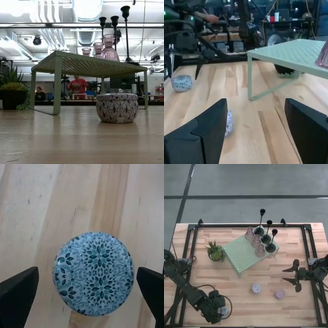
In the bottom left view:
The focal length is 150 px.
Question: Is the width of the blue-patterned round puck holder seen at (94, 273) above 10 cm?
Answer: no

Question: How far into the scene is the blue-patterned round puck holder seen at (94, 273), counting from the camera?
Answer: 100 mm

